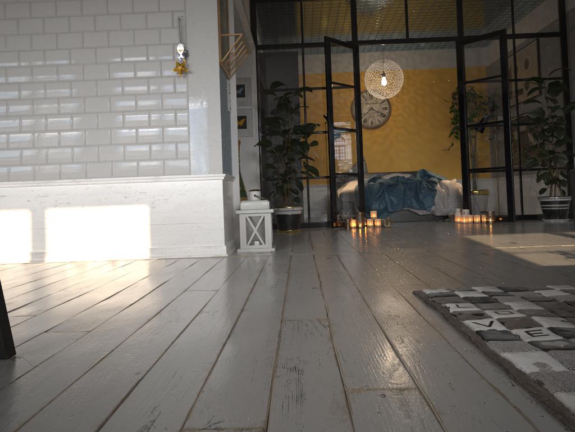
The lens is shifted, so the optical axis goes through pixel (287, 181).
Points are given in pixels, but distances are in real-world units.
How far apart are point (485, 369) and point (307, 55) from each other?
567cm

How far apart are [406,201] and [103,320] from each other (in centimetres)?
543

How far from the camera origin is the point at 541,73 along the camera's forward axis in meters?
6.35

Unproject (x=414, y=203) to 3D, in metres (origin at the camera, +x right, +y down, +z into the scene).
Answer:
(1.72, 0.30, 6.72)

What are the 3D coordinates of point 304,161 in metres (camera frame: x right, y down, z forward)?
(0.20, -0.25, 6.12)

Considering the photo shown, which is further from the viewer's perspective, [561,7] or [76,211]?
[561,7]

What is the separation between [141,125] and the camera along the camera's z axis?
3.62 meters

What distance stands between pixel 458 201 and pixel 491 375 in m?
5.86

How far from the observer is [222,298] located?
2094 millimetres

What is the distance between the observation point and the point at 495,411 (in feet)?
3.07

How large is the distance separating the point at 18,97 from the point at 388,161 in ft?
21.6

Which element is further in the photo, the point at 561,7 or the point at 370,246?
the point at 561,7

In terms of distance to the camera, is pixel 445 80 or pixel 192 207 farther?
pixel 445 80

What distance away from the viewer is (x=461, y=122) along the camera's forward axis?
6.35 metres

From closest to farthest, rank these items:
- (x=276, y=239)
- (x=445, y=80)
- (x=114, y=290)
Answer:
(x=114, y=290) → (x=276, y=239) → (x=445, y=80)

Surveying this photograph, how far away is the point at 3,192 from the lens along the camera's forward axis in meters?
3.66

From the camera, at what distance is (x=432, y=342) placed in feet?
4.51

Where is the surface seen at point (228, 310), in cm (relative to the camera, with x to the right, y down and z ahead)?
(-22, 48, 186)

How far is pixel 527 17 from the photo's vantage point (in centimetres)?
637

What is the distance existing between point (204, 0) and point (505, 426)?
3.41 m

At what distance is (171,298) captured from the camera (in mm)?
2121

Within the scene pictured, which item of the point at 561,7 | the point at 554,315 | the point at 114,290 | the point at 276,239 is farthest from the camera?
the point at 561,7

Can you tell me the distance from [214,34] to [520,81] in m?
4.46
